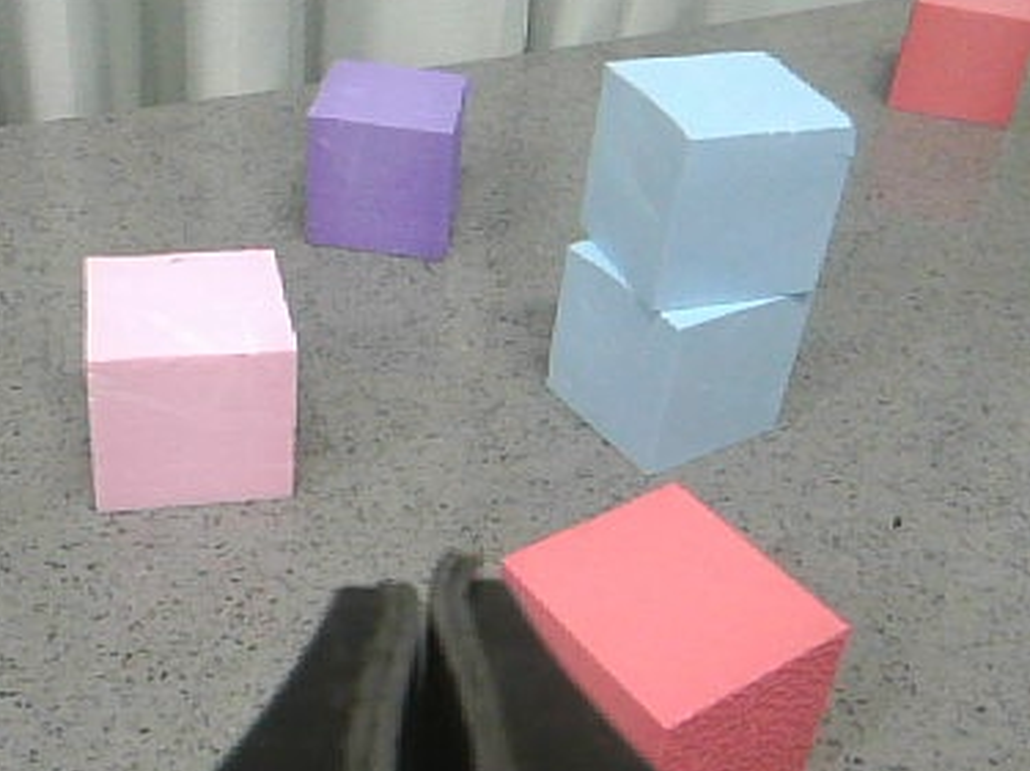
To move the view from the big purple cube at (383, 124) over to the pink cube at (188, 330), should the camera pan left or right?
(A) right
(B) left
(B) left
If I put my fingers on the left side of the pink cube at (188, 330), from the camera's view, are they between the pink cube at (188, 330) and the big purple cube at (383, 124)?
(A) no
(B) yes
(A) no
